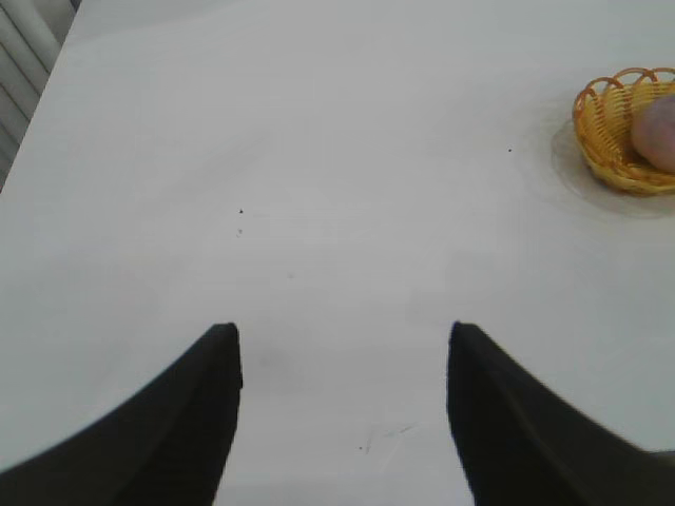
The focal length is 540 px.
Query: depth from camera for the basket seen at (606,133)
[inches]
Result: 17.7 inches
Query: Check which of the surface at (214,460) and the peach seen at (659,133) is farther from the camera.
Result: the peach seen at (659,133)
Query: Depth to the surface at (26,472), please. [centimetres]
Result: 6.6 centimetres
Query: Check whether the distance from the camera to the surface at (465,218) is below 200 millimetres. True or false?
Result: false
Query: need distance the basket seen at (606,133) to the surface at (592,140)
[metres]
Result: 0.028 metres
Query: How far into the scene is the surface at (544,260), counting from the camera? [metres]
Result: 0.403 metres
